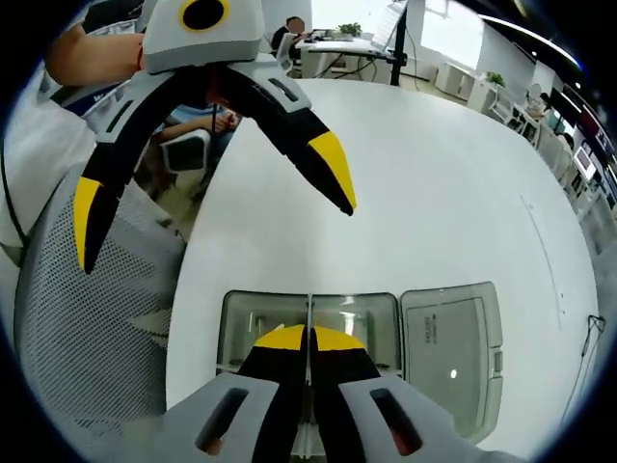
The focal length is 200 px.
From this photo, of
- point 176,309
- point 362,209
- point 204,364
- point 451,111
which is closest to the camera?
point 204,364

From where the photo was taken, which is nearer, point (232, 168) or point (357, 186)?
point (357, 186)

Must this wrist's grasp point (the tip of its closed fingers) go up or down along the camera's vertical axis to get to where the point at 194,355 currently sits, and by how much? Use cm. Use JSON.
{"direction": "down", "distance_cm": 4.6}

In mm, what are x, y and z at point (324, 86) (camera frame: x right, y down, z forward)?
(41, -403, 441)

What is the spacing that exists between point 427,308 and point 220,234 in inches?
8.22

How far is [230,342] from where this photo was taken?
13.5 centimetres

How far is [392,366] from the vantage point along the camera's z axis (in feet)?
0.360

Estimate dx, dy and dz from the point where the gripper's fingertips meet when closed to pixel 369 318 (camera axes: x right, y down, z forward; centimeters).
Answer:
(4.7, 0.8, 3.1)

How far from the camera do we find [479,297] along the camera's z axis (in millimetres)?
134

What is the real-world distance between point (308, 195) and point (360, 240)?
0.260 feet

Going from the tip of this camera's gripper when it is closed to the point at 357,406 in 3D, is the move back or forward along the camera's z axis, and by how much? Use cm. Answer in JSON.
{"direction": "back", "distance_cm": 8.2}

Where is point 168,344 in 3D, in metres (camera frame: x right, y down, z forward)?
(-0.136, 0.105, 0.141)

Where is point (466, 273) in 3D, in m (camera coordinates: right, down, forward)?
(0.172, 0.041, 0.173)

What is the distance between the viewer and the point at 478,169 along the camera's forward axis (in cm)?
26.8

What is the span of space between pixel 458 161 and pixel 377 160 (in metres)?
0.171

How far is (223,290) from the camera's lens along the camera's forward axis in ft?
0.569

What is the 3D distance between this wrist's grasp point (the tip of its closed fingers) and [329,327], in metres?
0.033

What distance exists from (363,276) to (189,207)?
53.18 inches

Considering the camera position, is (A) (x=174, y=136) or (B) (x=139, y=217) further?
(A) (x=174, y=136)

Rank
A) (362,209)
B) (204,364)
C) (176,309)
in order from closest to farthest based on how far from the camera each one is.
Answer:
1. (204,364)
2. (176,309)
3. (362,209)

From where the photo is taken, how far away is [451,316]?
0.129m

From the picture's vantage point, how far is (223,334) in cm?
11.3

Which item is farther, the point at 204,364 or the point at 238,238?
the point at 238,238

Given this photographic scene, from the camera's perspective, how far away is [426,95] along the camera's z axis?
461mm

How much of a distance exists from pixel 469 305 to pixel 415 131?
32.5cm

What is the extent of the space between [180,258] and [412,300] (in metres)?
0.230

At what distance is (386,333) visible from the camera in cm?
12.9
